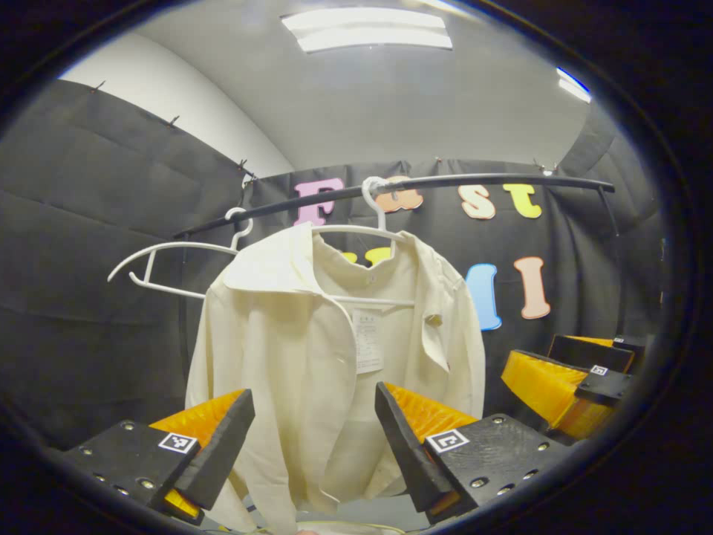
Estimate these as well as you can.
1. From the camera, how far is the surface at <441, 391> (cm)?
26.4 centimetres
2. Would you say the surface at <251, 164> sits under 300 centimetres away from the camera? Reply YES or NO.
YES
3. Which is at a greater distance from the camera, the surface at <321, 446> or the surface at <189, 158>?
the surface at <189, 158>
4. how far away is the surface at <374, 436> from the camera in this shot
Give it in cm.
29.2 centimetres
